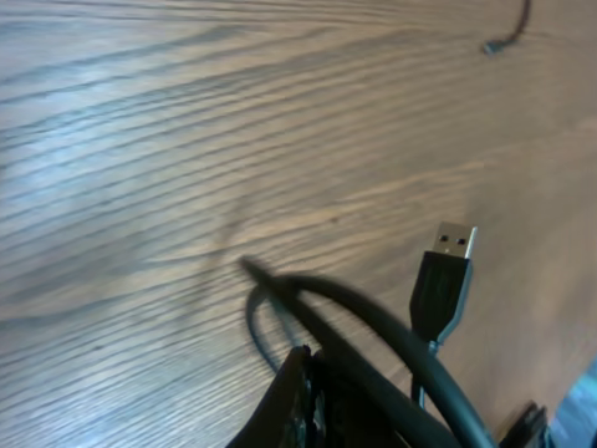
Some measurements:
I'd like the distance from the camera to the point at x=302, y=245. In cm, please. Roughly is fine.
28 centimeters
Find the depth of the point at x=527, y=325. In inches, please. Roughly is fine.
20 inches
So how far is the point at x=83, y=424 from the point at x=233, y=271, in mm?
109 millimeters
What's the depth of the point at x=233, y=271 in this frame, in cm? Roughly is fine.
25 centimeters
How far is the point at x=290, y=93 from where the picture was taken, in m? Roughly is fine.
0.27 meters
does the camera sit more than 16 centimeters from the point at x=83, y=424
yep
